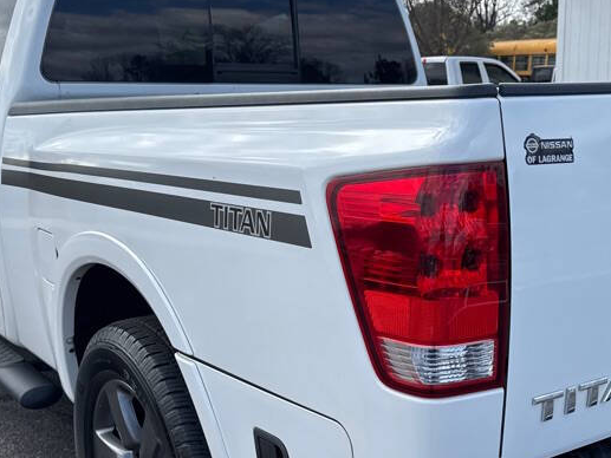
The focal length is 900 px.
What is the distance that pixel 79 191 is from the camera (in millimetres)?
2777

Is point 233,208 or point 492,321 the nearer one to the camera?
point 492,321

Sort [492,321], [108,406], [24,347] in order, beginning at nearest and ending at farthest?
[492,321] → [108,406] → [24,347]

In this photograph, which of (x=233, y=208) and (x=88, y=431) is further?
(x=88, y=431)

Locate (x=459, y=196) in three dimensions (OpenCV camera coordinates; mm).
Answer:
(278, -59, 1619)

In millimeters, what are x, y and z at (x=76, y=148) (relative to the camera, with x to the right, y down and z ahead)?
(-702, -246, 2823)

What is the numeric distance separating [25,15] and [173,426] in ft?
6.30

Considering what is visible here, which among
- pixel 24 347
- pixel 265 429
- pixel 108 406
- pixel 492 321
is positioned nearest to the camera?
pixel 492 321

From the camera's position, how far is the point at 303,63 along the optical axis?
4.04m

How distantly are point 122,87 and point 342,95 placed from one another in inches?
77.2

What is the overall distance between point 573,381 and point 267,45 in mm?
2534

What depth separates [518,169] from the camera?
1.66 metres

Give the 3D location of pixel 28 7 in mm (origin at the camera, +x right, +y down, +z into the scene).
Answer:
(-1040, -833, 3507)

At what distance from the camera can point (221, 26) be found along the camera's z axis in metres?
3.85

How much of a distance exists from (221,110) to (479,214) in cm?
84

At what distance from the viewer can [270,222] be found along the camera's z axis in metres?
1.89

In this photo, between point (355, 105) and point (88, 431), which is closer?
point (355, 105)

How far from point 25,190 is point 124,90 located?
0.65 m

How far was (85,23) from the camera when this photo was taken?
3.58 metres

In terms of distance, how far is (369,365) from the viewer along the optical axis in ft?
5.54

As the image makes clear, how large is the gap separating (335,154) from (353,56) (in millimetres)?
2559

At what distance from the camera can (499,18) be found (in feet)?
96.0

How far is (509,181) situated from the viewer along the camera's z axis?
165 centimetres
